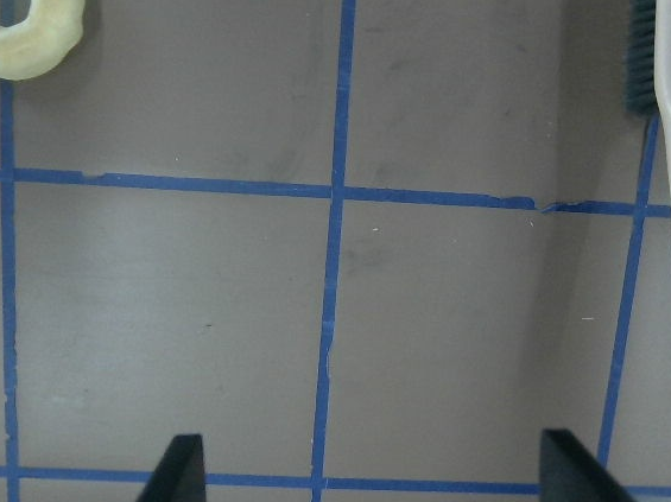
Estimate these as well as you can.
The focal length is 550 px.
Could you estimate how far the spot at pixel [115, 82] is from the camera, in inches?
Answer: The camera is 15.5 inches from the spot at pixel [115, 82].
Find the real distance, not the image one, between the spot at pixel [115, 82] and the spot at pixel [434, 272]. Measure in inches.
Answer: Roughly 10.8 inches.
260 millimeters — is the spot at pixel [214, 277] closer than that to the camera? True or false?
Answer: false
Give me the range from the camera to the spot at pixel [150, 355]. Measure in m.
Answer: 0.429 meters or so.
